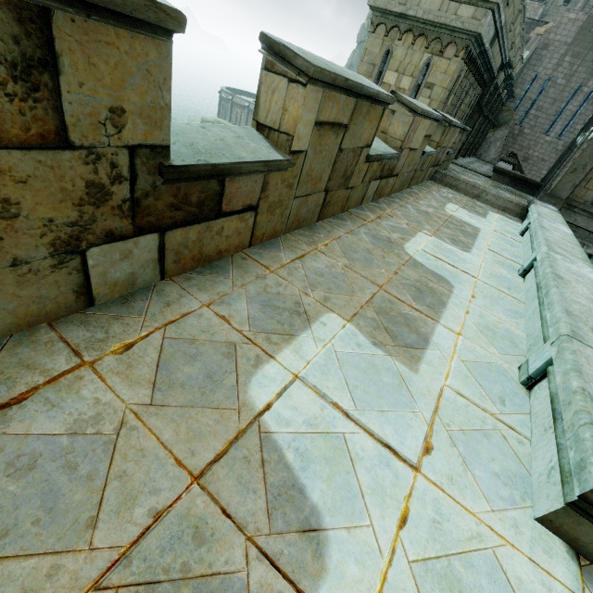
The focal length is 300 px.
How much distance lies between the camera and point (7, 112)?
4.26ft

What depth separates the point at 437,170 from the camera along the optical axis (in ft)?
33.8

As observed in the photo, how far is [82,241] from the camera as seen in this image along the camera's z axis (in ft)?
6.10

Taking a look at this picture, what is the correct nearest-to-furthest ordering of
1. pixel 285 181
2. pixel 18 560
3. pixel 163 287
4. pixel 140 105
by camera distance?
pixel 18 560 → pixel 140 105 → pixel 163 287 → pixel 285 181

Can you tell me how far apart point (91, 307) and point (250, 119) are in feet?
183

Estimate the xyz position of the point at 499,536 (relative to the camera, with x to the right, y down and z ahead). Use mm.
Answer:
(1176, 1390, 1714)

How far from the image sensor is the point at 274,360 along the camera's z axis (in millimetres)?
2256

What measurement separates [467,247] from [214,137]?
200 inches

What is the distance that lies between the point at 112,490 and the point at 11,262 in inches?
51.7

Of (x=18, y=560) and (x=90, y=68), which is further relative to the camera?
(x=90, y=68)

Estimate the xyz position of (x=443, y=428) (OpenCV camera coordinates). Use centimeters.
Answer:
(109, 98, 220)

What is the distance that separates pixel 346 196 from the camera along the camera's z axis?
500 centimetres

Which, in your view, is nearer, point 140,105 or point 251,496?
point 251,496

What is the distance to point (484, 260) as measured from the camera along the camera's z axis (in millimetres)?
5387

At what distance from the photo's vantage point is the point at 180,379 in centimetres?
192

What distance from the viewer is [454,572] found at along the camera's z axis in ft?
4.98

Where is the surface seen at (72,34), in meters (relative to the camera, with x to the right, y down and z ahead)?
(-1.00, -1.17, 1.33)

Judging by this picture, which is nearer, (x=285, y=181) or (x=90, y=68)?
(x=90, y=68)

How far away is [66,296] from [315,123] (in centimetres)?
280

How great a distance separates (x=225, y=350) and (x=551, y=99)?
34697 mm

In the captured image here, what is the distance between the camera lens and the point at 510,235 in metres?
7.34

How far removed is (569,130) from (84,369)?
3540cm

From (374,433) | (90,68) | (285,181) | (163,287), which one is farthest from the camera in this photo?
(285,181)
